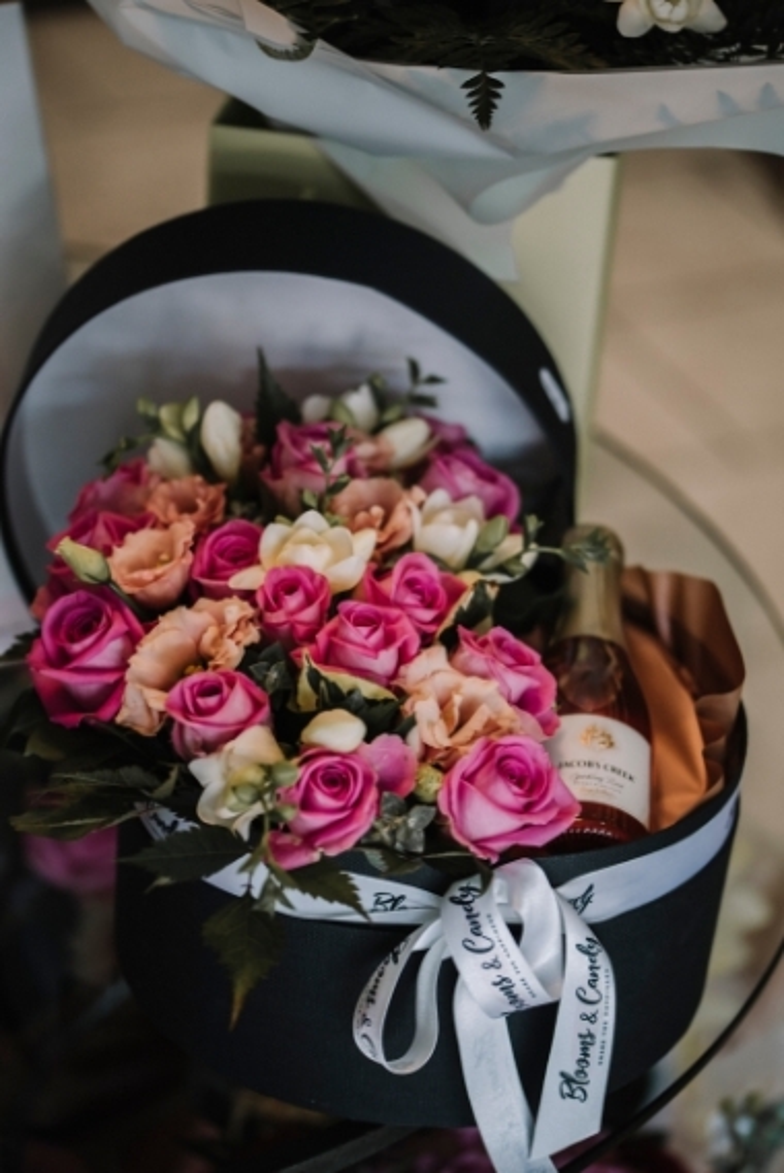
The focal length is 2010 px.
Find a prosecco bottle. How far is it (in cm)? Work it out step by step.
Position in the image: (599, 708)
Edges: (586, 526), (607, 844)
Span in the image = √((607 - 586)² + (844 - 526)²) = 319 px
Actual span ≈ 14.7 cm
Distance = focal length · actual span / span in the image = 2010 · 14.7 / 319 = 92.6 cm
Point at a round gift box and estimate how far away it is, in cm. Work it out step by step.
Position in the image: (347, 957)
Edges: (143, 1007), (706, 957)
Span in the image = √((706 - 143)² + (1007 - 957)²) = 565 px
Actual span ≈ 24.0 cm
Distance = focal length · actual span / span in the image = 2010 · 24.0 / 565 = 85.4 cm
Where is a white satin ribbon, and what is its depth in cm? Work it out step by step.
Position in the image: (506, 976)
Edges: (147, 827), (613, 996)
Span in the image = √((613 - 147)² + (996 - 827)²) = 496 px
Actual span ≈ 20.1 cm
Distance = focal length · actual span / span in the image = 2010 · 20.1 / 496 = 81.5 cm
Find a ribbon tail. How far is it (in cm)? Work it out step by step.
Position in the image: (578, 1044)
Edges: (566, 1147), (591, 928)
Span in the image = √((591 - 566)² + (1147 - 928)²) = 220 px
Actual span ≈ 9.0 cm
Distance = focal length · actual span / span in the image = 2010 · 9.0 / 220 = 82.2 cm
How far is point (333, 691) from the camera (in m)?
0.817
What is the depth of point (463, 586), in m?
0.883
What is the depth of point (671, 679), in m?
0.963
